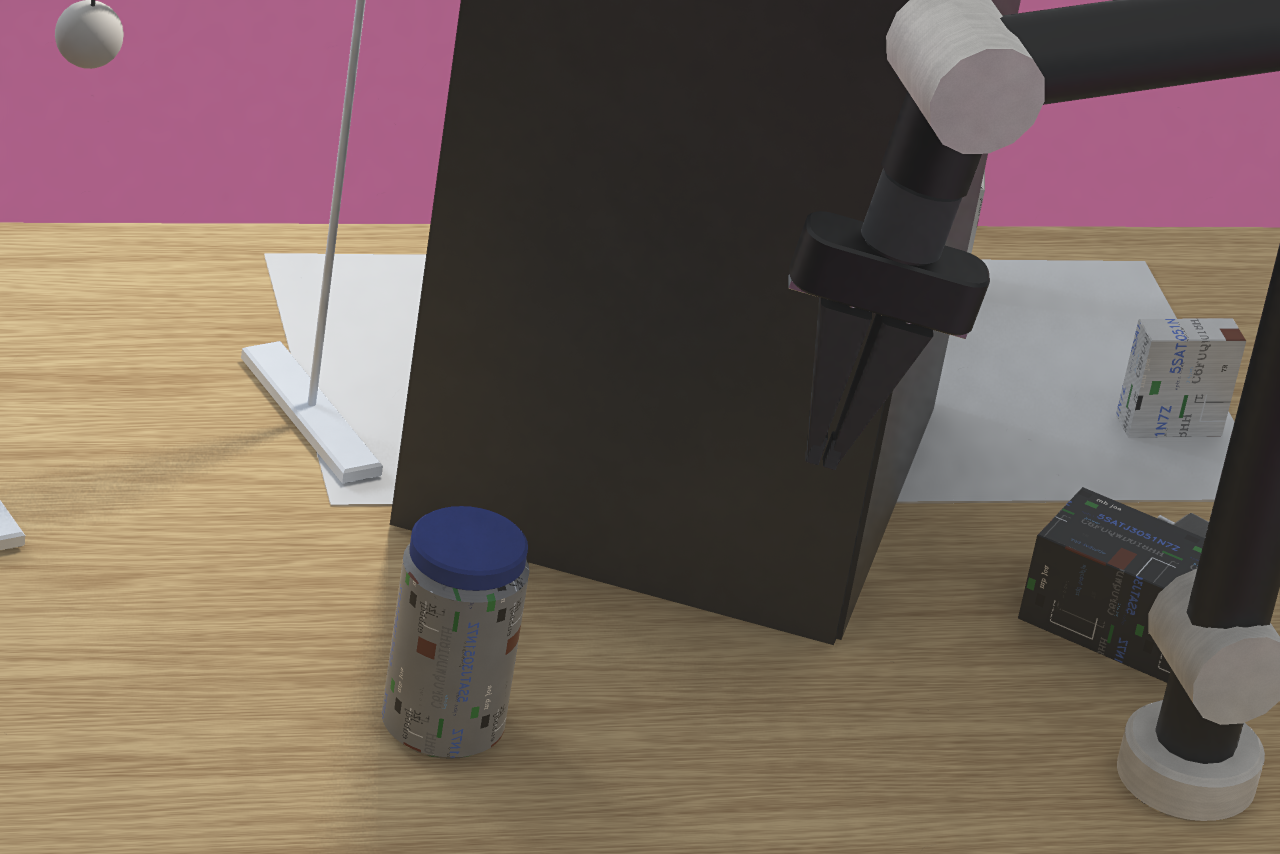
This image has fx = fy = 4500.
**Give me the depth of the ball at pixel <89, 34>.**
about 2.80 meters

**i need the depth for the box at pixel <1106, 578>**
about 2.97 meters

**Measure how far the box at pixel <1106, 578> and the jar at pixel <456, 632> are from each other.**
about 0.48 meters

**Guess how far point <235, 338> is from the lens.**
about 3.17 meters

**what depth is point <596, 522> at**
about 2.96 meters

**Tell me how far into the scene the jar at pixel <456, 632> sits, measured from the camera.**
about 2.74 meters

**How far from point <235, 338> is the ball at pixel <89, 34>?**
about 0.41 meters

